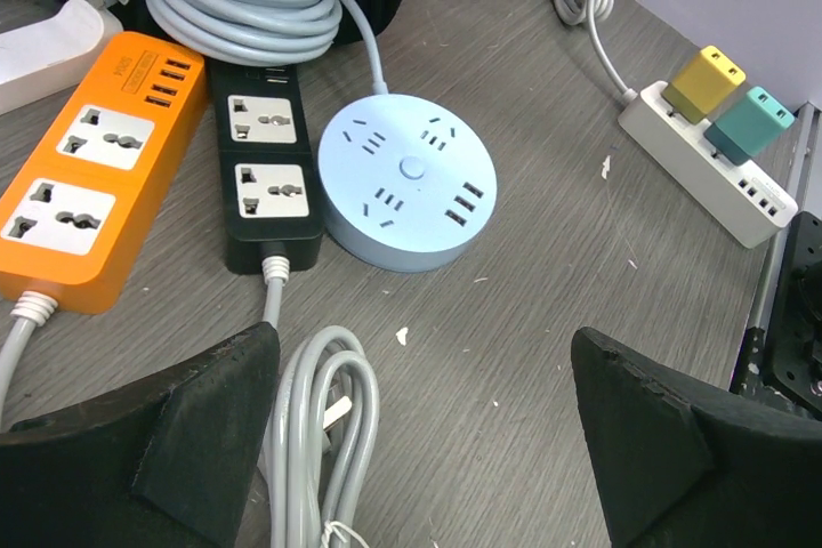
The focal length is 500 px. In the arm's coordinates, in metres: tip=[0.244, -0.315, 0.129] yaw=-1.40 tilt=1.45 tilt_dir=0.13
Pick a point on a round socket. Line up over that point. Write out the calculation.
Round socket: pixel (411, 183)
Spot straight below the gripper: (373, 414)
Error right in the picture ≈ 0.012 m
Error up in the picture ≈ 0.134 m
Picture right, in the arm's axes = (cos(yaw), sin(yaw)) = (cos(-1.40), sin(-1.40)) = (0.170, -0.985)
Picture up, in the arm's axes = (-sin(yaw), cos(yaw)) = (0.985, 0.170)
Move = error right × picture right + error up × picture up = 0.012 × (0.170, -0.985) + 0.134 × (0.985, 0.170) = (0.134, 0.011) m
Goal = tip + move = (0.244, -0.315) + (0.134, 0.011) = (0.378, -0.304) m
Distance to move = √(0.134² + 0.011²) = 0.134 m
Already lined up (within 0.02 m)? 0.134 ≥ 0.02, so no
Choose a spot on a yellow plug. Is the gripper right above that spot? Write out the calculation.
Yellow plug: pixel (708, 80)
Spot straight below the gripper: (373, 414)
Error right in the picture ≈ 0.240 m
Error up in the picture ≈ 0.272 m
Picture right, in the arm's axes = (cos(yaw), sin(yaw)) = (cos(-1.40), sin(-1.40)) = (0.170, -0.985)
Picture up, in the arm's axes = (-sin(yaw), cos(yaw)) = (0.985, 0.170)
Move = error right × picture right + error up × picture up = 0.240 × (0.170, -0.985) + 0.272 × (0.985, 0.170) = (0.309, -0.190) m
Goal = tip + move = (0.244, -0.315) + (0.309, -0.190) = (0.553, -0.505) m
Distance to move = √(0.309² + (-0.190)²) = 0.363 m
Lined up (within 0.02 m)? 0.363 ≥ 0.02, so no
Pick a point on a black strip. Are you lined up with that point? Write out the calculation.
Black strip: pixel (263, 160)
Spot straight below the gripper: (373, 414)
Error right in the picture ≈ -0.069 m
Error up in the picture ≈ 0.128 m
Picture right, in the arm's axes = (cos(yaw), sin(yaw)) = (cos(-1.40), sin(-1.40)) = (0.170, -0.985)
Picture up, in the arm's axes = (-sin(yaw), cos(yaw)) = (0.985, 0.170)
Move = error right × picture right + error up × picture up = -0.069 × (0.170, -0.985) + 0.128 × (0.985, 0.170) = (0.114, 0.090) m
Goal = tip + move = (0.244, -0.315) + (0.114, 0.090) = (0.358, -0.225) m
Distance to move = √(0.114² + 0.090²) = 0.145 m
Lined up (within 0.02 m)? 0.145 ≥ 0.02, so no
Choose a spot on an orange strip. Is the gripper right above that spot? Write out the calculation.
Orange strip: pixel (86, 171)
Spot straight below the gripper: (373, 414)
Error right in the picture ≈ -0.143 m
Error up in the picture ≈ 0.099 m
Picture right, in the arm's axes = (cos(yaw), sin(yaw)) = (cos(-1.40), sin(-1.40)) = (0.170, -0.985)
Picture up, in the arm's axes = (-sin(yaw), cos(yaw)) = (0.985, 0.170)
Move = error right × picture right + error up × picture up = -0.143 × (0.170, -0.985) + 0.099 × (0.985, 0.170) = (0.073, 0.158) m
Goal = tip + move = (0.244, -0.315) + (0.073, 0.158) = (0.317, -0.157) m
Distance to move = √(0.073² + 0.158²) = 0.174 m
Lined up (within 0.02 m)? 0.174 ≥ 0.02, so no
